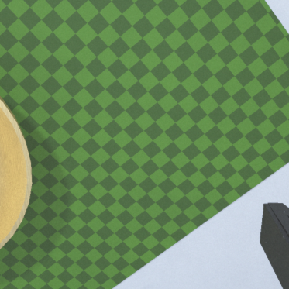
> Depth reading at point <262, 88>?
0.334m
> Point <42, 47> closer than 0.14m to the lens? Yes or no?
No
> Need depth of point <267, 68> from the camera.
0.328m
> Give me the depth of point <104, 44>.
0.310m
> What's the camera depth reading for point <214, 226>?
0.381m
